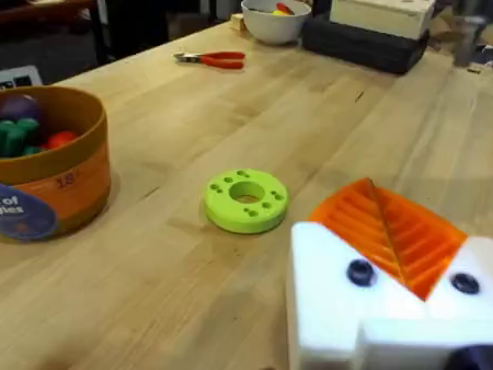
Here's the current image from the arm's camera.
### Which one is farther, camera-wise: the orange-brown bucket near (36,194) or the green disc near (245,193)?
The green disc.

